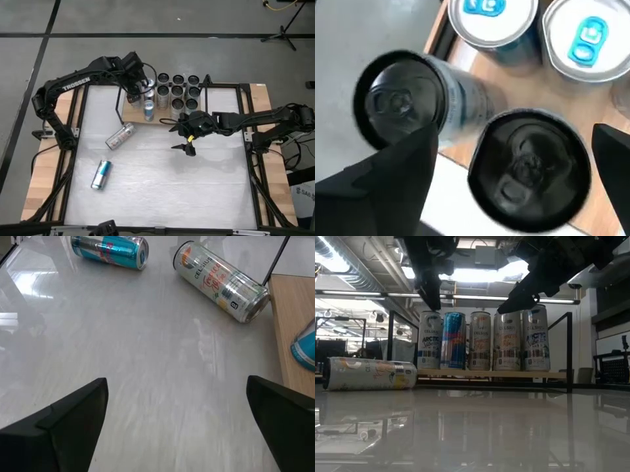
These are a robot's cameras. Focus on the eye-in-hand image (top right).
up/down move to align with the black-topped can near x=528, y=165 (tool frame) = Down by 18 millimetres
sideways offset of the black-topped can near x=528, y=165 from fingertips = Right by 8 millimetres
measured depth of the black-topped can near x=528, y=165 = 121 millimetres
